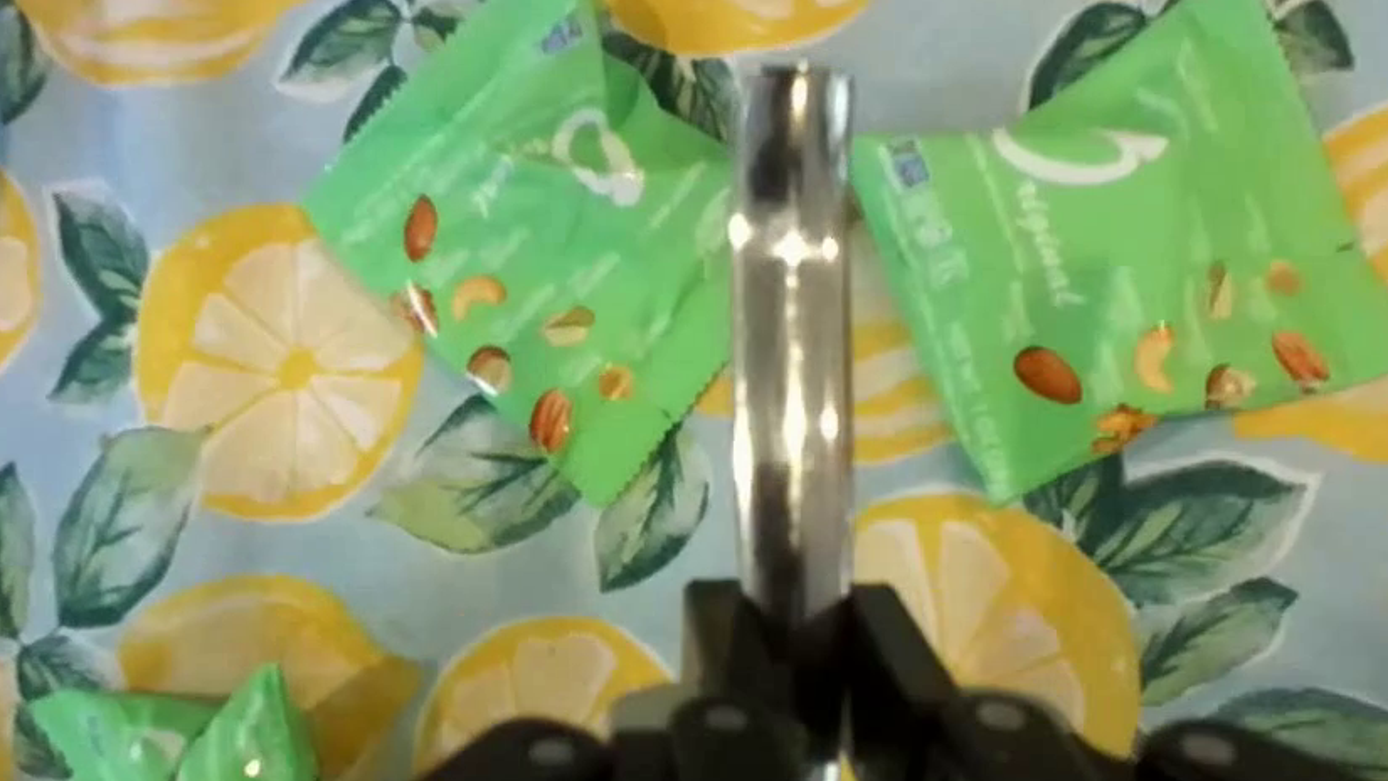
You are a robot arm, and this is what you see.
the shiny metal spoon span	3 inches
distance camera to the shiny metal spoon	6 inches
